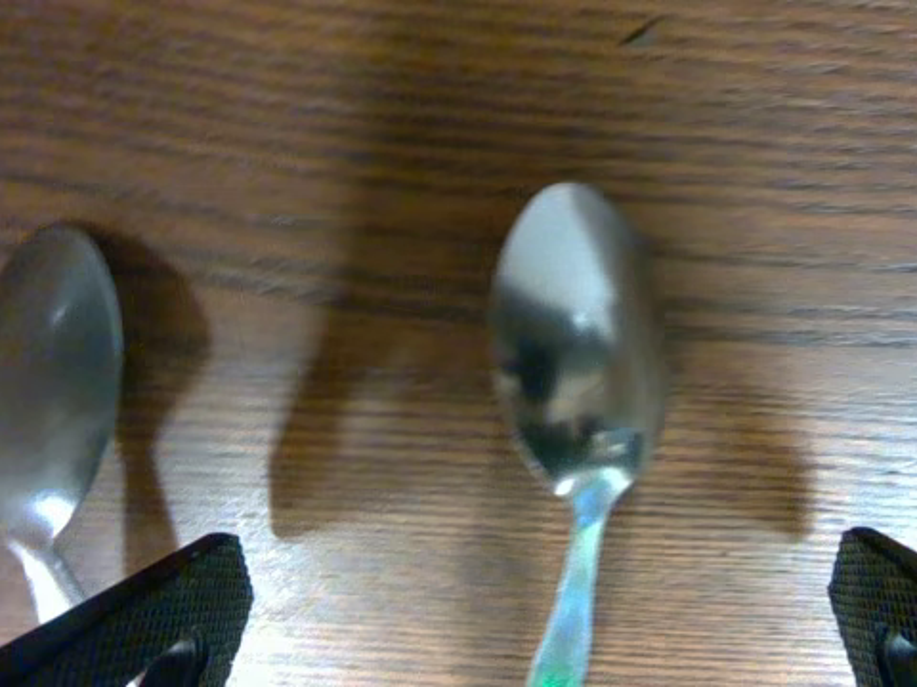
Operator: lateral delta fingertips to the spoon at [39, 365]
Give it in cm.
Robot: About 6.9 centimeters to the left.
